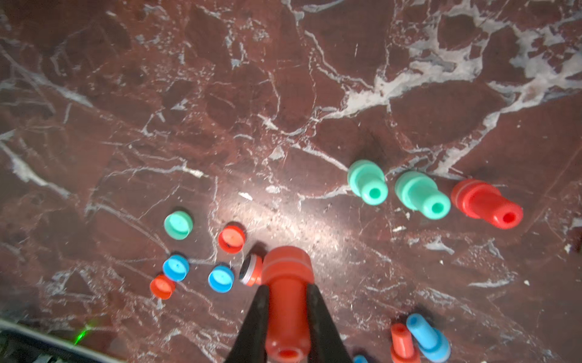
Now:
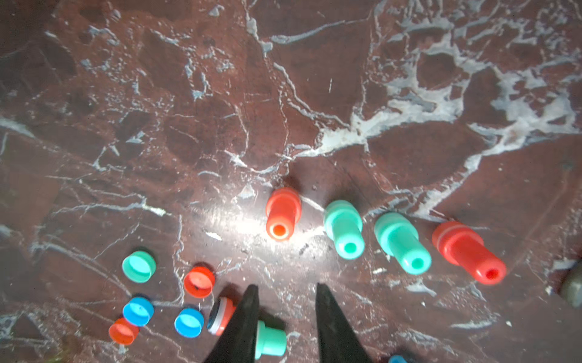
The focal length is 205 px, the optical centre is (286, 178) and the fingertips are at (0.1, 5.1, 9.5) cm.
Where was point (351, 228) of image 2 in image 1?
[375, 177]
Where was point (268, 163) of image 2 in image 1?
[297, 125]
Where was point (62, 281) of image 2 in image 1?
[110, 240]
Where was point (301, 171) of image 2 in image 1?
[327, 132]
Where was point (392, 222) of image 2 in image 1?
[413, 177]
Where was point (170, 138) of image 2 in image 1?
[210, 104]
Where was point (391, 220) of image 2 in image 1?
[411, 176]
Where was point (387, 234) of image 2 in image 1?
[407, 188]
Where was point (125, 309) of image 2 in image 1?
[164, 265]
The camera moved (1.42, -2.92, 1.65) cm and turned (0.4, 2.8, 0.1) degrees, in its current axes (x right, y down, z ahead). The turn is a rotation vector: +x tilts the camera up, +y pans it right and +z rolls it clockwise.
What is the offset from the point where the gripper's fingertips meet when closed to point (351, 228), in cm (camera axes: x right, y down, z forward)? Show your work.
In image 1: (375, 177)
Lens distortion: small
Without the rotation = (375, 177) rotated by (-0.4, -2.8, -0.1) degrees = (363, 178)
Parallax in y = 178 - 228 = -50 px
Pixels from centre = 178 - 178 = 0 px
Depth = (focal length * move down - pixels from centre * move ahead) / parallax = (205 * (-2.92) - 0 * 1.65) / (-50) = (-598.6 - 0) / (-50) = -598.6 / (-50) = 12.0 cm
Right of the camera ~ 3.8 cm
Down from the camera ~ 2.7 cm
Offset = (right, down, depth) - fingertips = (3.8, 2.7, 12.0) - (0.1, 5.1, 9.5) = (3.7, -2.4, 2.5) cm
Between the fingers? no
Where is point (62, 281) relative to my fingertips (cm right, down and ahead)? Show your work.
In image 1: (110, 240)
Lens distortion: small
Without the rotation = (110, 240) rotated by (-0.4, -2.8, -0.1) degrees = (92, 245)
Parallax in y = 245 - 281 = -36 px
Pixels from centre = 245 - 178 = 67 px
Depth = (focal length * move down - pixels from centre * move ahead) / parallax = (205 * (-2.92) - 67 * 1.65) / (-36) = (-598.6 - 110.55) / (-36) = -709.15 / (-36) = 19.7 cm
Right of the camera ~ -21.6 cm
Down from the camera ~ 9.3 cm
Offset = (right, down, depth) - fingertips = (-21.6, 9.3, 19.7) - (0.1, 5.1, 9.5) = (-21.7, 4.2, 10.2) cm
Between the fingers? no
